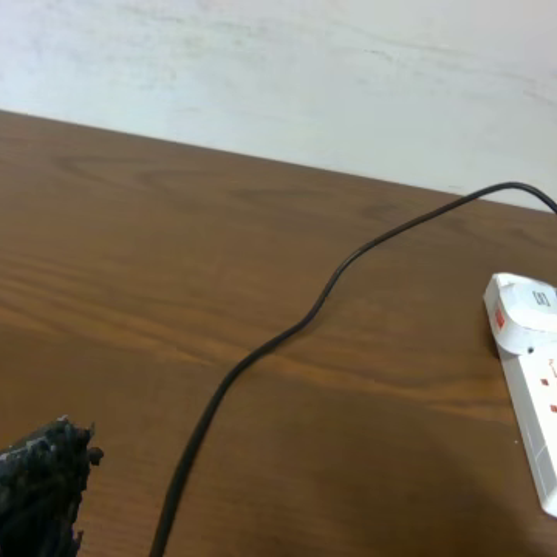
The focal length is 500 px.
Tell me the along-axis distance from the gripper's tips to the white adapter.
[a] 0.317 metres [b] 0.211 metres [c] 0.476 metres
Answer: b
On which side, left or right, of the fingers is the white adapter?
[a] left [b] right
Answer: b
